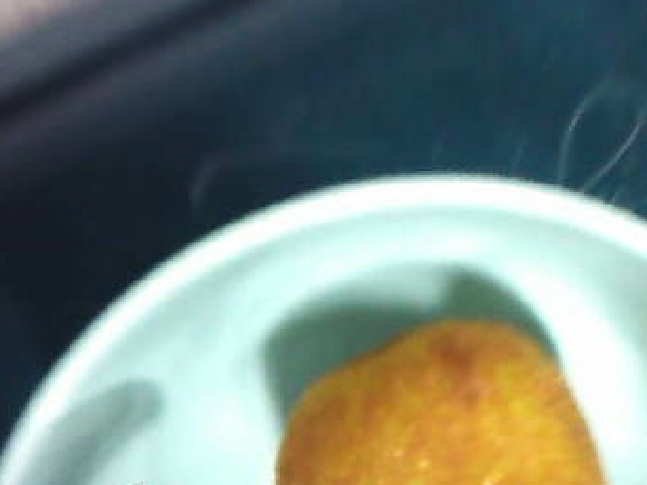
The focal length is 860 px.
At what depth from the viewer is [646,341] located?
16.8 centimetres

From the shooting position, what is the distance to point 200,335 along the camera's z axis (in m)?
0.171

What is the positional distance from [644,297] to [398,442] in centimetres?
6.6

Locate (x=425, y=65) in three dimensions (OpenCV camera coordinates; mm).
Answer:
(20, -35, 172)

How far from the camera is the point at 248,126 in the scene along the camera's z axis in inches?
6.83

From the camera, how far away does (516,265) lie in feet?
0.556

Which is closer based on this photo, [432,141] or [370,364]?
[370,364]

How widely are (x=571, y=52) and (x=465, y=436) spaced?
0.084 metres

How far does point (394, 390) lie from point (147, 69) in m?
0.081

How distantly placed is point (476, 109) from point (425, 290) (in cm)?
3.7

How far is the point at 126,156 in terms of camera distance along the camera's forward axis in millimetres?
175

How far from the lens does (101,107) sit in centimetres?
17.4

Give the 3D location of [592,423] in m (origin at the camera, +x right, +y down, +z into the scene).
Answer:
(0.056, 0.038, 0.173)

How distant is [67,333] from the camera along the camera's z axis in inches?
6.92

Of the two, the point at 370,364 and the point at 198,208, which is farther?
the point at 198,208

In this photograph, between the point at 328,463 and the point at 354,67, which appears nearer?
the point at 328,463

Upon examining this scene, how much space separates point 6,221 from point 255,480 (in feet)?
0.226

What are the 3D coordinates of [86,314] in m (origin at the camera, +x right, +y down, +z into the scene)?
(-0.045, 0.014, 0.176)

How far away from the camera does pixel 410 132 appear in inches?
6.78

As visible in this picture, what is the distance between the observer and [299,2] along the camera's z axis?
0.172 m

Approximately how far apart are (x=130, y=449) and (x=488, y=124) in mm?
94
